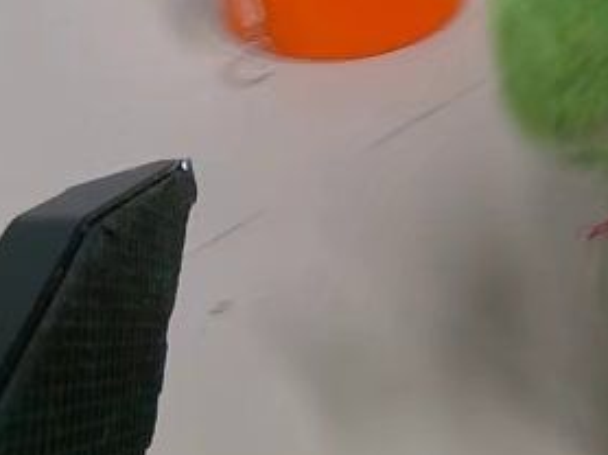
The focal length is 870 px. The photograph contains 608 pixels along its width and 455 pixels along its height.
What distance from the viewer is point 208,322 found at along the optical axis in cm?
24.7

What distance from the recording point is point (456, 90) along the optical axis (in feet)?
1.039

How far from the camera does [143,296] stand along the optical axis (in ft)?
0.292

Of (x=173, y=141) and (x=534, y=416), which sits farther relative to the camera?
(x=173, y=141)

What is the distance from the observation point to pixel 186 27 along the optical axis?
0.383 m

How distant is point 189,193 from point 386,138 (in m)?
0.200

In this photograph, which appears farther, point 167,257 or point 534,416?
point 534,416

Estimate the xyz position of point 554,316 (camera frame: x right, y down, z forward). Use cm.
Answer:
(6.7, 2.4, 22.7)

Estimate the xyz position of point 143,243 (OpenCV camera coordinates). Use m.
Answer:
(-0.016, 0.001, 0.090)

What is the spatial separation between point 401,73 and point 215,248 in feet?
0.360

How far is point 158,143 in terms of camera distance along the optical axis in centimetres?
32.0

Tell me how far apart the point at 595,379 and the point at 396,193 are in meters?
0.092

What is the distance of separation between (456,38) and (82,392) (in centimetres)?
29.4

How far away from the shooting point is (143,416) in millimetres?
88

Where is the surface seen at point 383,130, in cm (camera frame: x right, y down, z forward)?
(2.8, -3.5, 30.4)

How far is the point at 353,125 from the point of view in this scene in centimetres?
31.0

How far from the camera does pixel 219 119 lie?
327 mm

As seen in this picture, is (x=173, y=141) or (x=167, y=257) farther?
(x=173, y=141)

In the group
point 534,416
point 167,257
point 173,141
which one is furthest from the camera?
point 173,141

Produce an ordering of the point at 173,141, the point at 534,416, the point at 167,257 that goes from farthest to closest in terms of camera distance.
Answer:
the point at 173,141 > the point at 534,416 > the point at 167,257

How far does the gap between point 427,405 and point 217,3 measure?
9.52 inches

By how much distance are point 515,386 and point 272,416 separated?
60 mm

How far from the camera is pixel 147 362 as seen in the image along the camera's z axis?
90 millimetres
